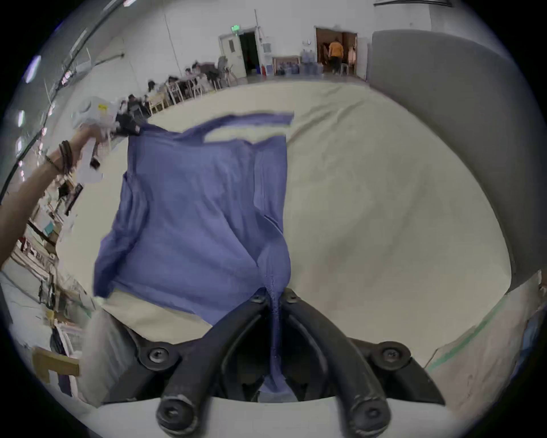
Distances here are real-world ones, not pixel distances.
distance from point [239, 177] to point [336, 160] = 19.7 cm
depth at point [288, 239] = 22.1 cm
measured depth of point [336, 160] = 30.4 cm
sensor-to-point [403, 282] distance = 16.4 cm
